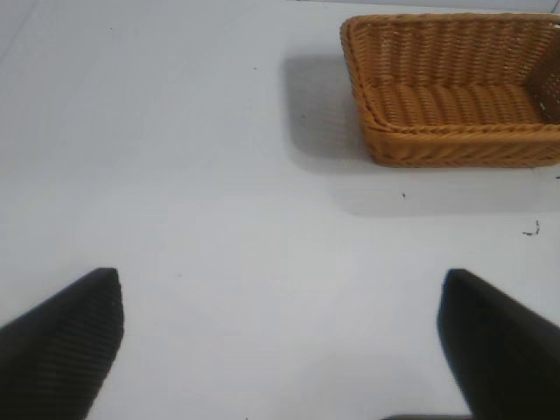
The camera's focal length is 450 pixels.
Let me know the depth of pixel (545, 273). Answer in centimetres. 38.6
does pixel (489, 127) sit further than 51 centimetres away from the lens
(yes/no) No
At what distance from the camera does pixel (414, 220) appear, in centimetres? 41.3
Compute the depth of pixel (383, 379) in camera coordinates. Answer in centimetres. 32.9
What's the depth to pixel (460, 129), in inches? 15.0
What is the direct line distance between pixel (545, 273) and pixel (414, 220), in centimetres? 11.5
